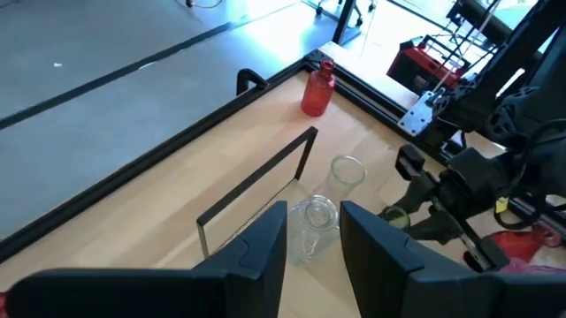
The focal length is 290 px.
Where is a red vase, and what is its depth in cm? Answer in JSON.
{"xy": [321, 83], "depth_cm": 60.9}
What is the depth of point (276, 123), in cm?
63.2
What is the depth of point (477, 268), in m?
0.333
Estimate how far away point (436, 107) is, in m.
0.613
